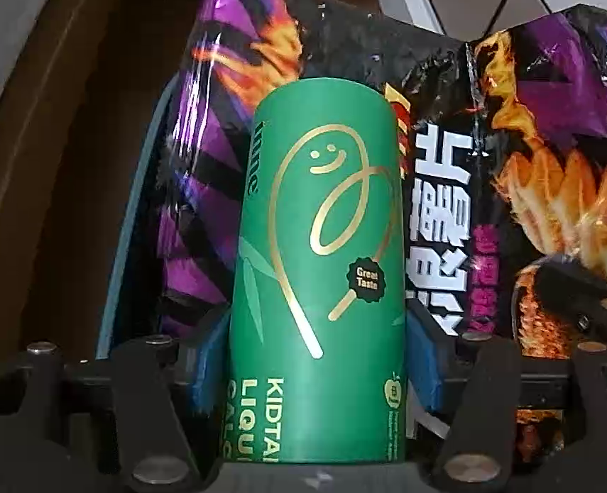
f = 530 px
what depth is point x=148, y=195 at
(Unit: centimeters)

15.9 cm

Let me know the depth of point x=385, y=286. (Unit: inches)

5.0 in

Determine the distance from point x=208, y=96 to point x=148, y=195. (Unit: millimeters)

41 mm

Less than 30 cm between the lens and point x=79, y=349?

no

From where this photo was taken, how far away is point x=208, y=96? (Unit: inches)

6.8 in

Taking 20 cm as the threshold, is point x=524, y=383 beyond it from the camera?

no

